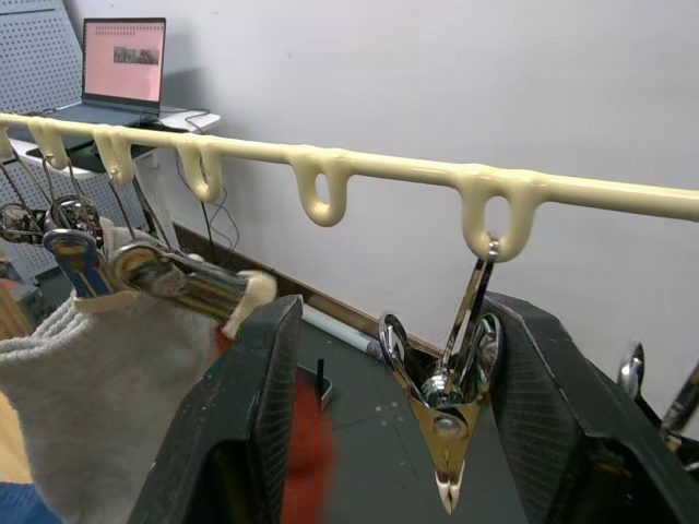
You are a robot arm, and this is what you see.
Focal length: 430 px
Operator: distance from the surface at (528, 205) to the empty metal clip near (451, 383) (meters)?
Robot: 0.043
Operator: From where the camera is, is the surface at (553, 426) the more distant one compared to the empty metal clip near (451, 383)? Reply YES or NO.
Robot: NO.
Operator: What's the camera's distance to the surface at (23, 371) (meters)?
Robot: 0.155
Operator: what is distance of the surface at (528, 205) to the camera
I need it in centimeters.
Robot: 9.2
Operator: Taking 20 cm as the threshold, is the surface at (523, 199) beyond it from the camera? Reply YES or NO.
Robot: NO.
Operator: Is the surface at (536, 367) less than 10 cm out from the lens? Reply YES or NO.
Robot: YES.
